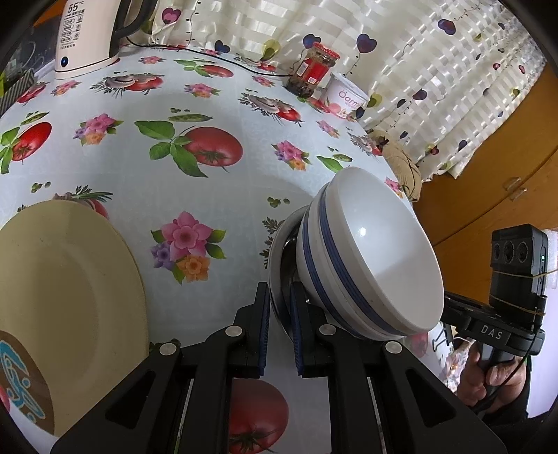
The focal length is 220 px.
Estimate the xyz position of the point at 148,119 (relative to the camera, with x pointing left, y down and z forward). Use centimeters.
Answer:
(14.7, -13.0, 18.6)

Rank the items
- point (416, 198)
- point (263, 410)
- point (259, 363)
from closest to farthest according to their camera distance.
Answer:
point (259, 363), point (263, 410), point (416, 198)

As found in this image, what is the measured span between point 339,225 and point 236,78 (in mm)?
394

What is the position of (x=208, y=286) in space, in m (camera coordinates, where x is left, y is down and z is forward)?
(0.049, 0.037, 0.144)

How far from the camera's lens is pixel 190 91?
24.3cm

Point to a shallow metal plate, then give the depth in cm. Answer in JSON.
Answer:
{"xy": [277, 265], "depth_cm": 12.5}

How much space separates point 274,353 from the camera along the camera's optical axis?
142 mm

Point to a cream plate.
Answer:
(70, 279)

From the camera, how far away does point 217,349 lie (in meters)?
0.066

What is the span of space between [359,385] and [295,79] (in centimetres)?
50.3

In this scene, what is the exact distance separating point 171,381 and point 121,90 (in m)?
0.333

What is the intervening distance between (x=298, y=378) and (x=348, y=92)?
0.518 meters

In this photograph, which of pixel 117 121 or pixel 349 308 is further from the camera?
pixel 117 121

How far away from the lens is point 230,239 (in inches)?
6.70

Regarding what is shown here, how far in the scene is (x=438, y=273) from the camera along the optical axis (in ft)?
0.415

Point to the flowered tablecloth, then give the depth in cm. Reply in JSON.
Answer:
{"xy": [209, 115], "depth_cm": 23.4}

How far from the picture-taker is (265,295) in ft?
0.344

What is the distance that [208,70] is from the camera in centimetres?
30.7

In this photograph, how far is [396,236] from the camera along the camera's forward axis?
0.148m

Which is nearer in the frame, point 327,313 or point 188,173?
point 327,313
